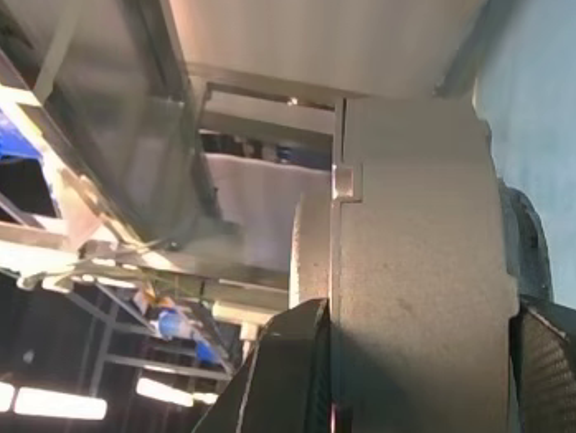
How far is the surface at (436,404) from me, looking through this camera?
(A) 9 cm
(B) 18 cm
A
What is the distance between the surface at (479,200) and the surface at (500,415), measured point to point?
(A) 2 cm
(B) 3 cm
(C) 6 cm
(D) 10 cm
B
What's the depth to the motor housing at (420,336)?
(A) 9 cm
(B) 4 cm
A
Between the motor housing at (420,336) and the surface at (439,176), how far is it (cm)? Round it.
3 cm
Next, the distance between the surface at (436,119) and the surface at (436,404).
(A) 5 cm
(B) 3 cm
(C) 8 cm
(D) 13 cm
A
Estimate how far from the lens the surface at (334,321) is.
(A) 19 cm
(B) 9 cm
B
